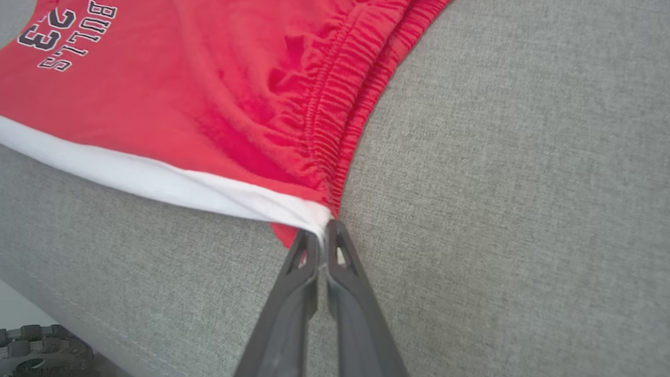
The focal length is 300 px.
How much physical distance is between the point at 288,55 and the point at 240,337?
4.85 inches

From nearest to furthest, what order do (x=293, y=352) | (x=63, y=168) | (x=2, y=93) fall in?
(x=293, y=352)
(x=63, y=168)
(x=2, y=93)

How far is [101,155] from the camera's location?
0.463 feet

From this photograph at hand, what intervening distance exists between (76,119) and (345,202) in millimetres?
151

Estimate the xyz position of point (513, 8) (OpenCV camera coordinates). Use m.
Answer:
(0.085, -0.086, 0.144)

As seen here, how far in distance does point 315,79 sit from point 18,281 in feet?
0.626

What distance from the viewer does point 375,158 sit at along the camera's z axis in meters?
0.123

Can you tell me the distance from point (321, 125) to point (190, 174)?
5.8cm

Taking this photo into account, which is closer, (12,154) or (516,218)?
(516,218)

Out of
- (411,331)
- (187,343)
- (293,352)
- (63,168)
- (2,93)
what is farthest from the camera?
(2,93)

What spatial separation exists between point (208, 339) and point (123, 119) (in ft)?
0.377

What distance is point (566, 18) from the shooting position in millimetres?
137

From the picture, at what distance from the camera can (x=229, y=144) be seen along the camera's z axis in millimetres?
133

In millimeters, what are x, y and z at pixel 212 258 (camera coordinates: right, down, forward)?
(-52, 30, 125)

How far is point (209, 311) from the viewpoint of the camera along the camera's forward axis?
0.120 metres

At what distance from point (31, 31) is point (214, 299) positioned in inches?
8.72

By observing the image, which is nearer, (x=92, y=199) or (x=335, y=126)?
(x=335, y=126)

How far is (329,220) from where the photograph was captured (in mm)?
101

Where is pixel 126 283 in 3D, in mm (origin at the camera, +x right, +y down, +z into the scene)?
(-96, 44, 135)

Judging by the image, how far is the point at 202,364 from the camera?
0.115m

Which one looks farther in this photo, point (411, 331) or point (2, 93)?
point (2, 93)

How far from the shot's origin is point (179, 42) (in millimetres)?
167

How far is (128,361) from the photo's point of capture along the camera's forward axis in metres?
0.125
